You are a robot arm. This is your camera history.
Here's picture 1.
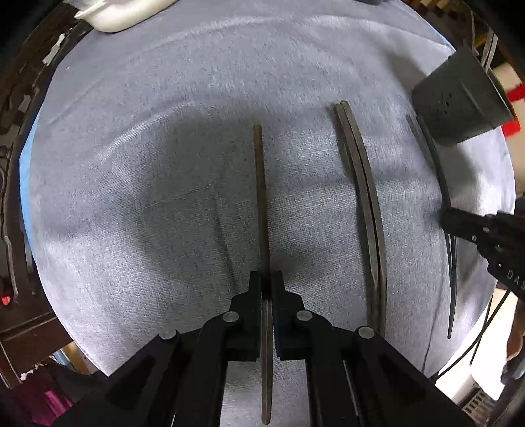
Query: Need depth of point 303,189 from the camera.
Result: 108 mm or so.
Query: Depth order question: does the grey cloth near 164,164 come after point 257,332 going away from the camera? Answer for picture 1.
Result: Yep.
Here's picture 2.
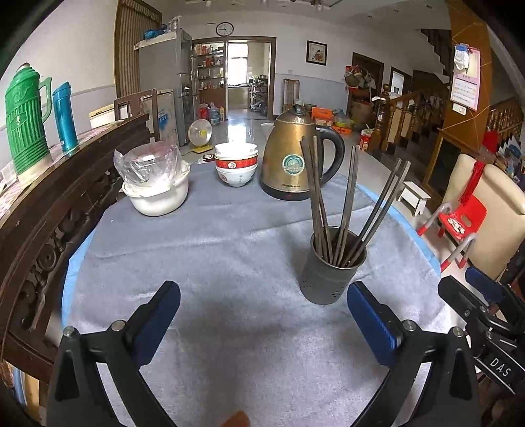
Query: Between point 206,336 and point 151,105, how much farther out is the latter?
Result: Roughly 889 mm farther from the camera.
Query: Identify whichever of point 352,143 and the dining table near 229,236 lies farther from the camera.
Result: That would be point 352,143.
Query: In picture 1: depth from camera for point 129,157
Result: Looks like 106 mm.
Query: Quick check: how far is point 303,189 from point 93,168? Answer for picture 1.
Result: Close to 148 mm.
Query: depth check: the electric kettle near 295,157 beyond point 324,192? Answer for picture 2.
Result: Nope.
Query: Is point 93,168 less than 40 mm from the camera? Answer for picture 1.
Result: Nope.
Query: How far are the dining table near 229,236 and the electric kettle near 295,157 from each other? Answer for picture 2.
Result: About 231 mm apart.
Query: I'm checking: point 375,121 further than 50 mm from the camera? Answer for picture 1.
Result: Yep.
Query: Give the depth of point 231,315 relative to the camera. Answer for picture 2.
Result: 276 mm from the camera.
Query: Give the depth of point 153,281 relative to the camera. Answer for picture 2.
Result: Looks like 309 mm.
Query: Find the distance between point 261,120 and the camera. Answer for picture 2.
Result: 4084 mm from the camera.
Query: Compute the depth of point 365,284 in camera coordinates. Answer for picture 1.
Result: Around 109 mm.
